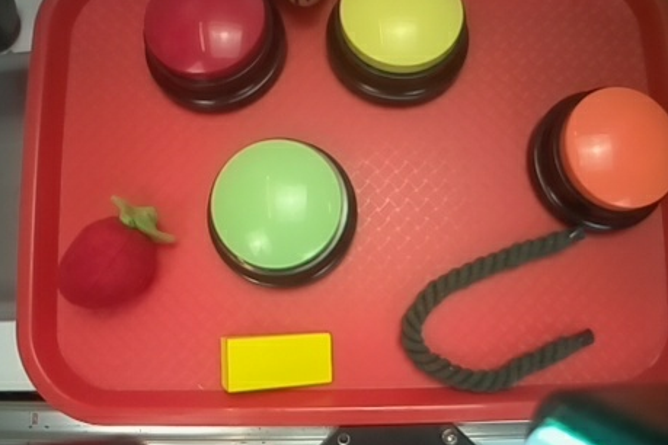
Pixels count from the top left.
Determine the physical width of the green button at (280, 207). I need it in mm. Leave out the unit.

80

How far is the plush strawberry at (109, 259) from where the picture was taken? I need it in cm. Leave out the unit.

24.9

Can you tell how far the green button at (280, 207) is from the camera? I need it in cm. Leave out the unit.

25.5

